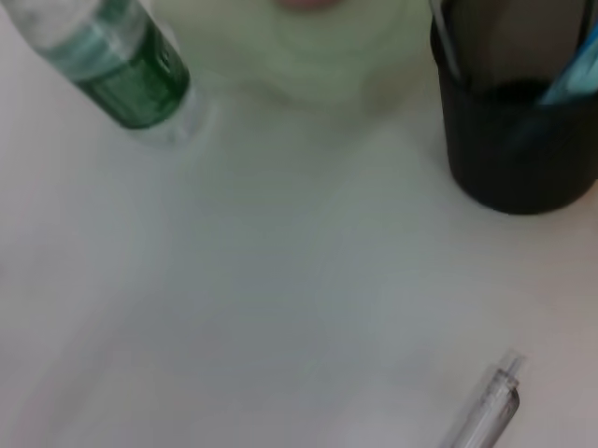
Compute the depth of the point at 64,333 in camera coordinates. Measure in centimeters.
35.0 centimeters.

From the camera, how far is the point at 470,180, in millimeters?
288 millimeters.

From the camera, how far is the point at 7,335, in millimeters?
362 millimeters.

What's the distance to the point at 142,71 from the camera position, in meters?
0.336 meters.

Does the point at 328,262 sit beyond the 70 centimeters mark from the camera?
No.

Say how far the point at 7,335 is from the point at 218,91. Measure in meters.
0.209 meters.

